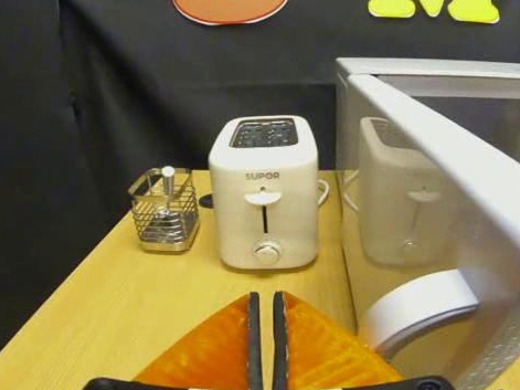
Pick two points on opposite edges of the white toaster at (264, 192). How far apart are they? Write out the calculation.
Physical size ≈ 11.2 cm
Edges: (212, 194), (318, 190)
Size in pixels = √((318 − 212)² + (194 − 190)²) = 106 px
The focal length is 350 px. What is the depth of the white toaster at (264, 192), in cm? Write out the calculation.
Distance = focal length × physical size / size in pixels = 350 × 11.2 / 106 = 37.0 cm
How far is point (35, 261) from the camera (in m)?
0.60
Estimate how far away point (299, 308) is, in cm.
11.9
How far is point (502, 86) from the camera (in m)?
0.35
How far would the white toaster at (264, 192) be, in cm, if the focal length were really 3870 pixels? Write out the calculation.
Distance = focal length × physical size / size in pixels = 3870 × 11.2 / 106 = 408.9 cm
